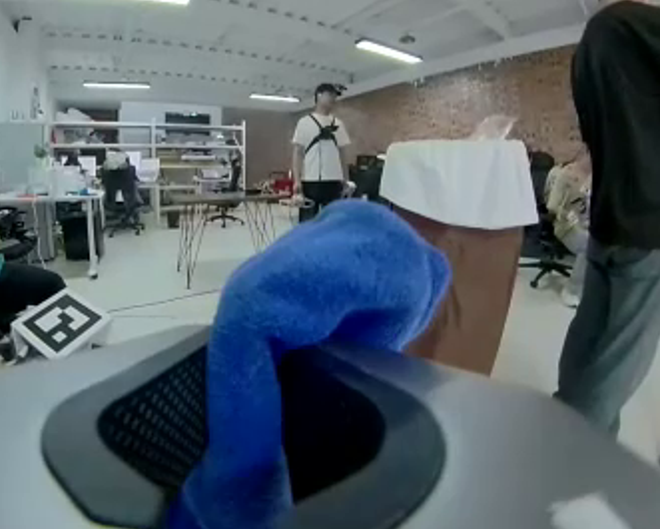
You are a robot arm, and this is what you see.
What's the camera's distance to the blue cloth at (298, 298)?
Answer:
0.09 m
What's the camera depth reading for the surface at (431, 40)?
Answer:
3.62 m
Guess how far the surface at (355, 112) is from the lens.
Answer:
5.38 m
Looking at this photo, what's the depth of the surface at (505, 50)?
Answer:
3.30 m
